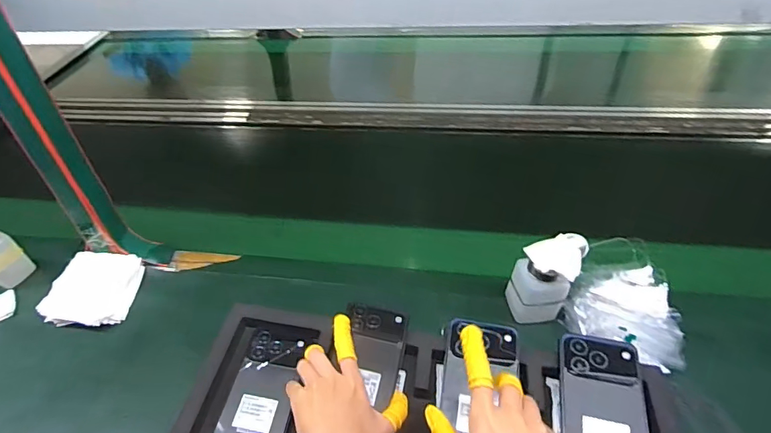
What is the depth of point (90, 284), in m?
0.65
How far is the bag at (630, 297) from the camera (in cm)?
55.9
